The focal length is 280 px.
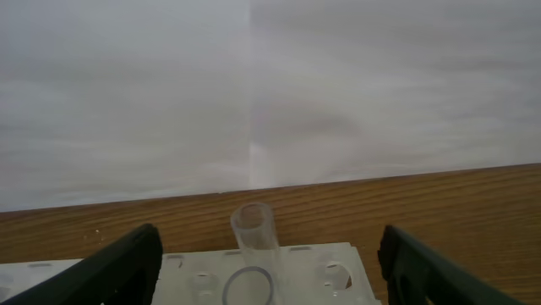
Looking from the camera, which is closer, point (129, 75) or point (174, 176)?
point (129, 75)

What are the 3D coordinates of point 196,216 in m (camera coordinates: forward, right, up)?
(0.277, -0.073, -0.061)

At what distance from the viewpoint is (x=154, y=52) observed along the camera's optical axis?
0.696 feet

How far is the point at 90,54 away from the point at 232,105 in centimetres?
11.5

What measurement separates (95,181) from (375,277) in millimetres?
279

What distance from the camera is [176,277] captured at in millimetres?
133

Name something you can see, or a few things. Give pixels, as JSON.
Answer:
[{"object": "test tube", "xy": [254, 228]}]

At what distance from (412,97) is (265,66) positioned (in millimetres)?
160

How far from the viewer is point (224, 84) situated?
23.2 centimetres

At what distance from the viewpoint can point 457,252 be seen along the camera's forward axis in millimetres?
251

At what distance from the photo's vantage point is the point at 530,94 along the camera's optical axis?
0.306 m

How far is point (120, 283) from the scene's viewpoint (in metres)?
0.074

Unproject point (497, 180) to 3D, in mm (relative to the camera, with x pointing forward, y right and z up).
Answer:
(334, 277, -31)

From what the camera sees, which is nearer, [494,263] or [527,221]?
[494,263]

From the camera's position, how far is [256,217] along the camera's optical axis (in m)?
0.272

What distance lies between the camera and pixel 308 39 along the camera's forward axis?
22.3 centimetres

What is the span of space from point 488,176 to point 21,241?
0.509m

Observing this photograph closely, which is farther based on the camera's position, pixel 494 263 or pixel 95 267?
pixel 494 263
